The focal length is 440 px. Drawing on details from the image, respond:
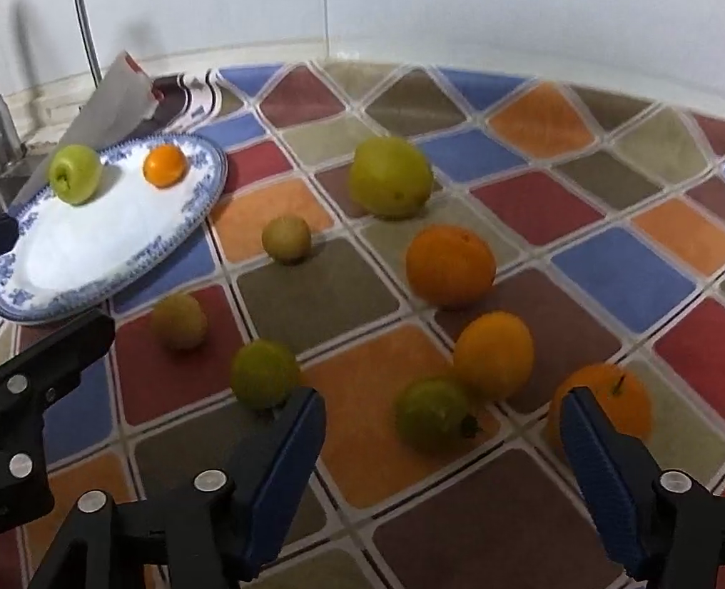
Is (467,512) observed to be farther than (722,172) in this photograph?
No

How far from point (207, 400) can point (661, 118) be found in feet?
1.258

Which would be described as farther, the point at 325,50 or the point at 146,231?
the point at 325,50

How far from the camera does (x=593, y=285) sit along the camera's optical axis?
21.2 cm

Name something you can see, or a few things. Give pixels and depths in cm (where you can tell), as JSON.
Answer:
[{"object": "green citrus", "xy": [434, 414], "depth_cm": 15.2}, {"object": "stemmed orange", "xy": [607, 396]}, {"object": "checked cloth", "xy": [579, 532], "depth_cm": 13.1}]

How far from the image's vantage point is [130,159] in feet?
1.147

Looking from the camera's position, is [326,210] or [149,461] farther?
[326,210]

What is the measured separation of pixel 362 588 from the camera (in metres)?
0.129

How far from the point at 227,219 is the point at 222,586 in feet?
0.822

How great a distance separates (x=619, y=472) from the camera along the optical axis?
0.233 ft

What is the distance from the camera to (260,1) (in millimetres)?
351

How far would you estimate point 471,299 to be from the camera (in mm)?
197

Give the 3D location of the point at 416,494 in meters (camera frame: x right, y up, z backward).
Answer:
(0.018, -0.075, -0.152)

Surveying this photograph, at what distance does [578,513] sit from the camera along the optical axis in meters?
0.136

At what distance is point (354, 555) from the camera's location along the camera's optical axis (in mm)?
138

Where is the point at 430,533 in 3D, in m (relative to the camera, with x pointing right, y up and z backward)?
(0.021, -0.086, -0.141)

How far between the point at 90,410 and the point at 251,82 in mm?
326

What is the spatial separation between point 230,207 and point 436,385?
19.6 centimetres
